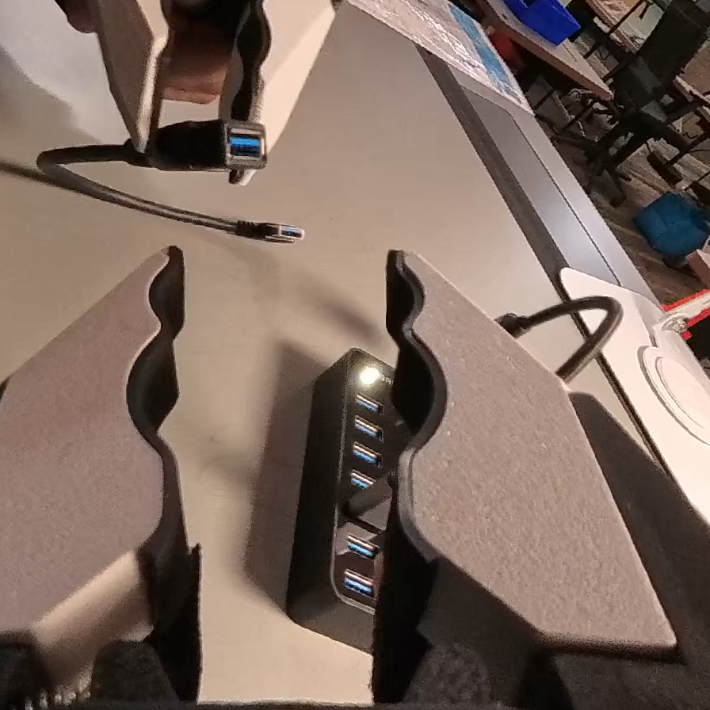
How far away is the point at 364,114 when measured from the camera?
0.477 m

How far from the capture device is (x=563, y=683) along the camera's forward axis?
0.212 ft

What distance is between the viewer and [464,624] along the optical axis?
7.2 centimetres

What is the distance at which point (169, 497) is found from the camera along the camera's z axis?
0.251 ft

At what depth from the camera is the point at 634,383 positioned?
1.577 feet

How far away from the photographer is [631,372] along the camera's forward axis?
1.607 ft

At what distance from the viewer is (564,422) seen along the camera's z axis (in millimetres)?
95
